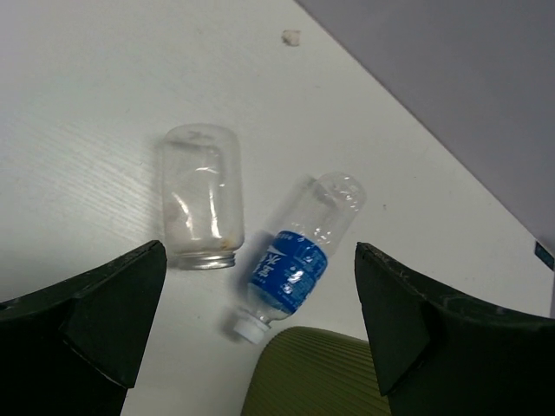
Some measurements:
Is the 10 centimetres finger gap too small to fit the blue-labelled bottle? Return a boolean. false
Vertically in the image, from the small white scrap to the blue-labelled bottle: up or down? down
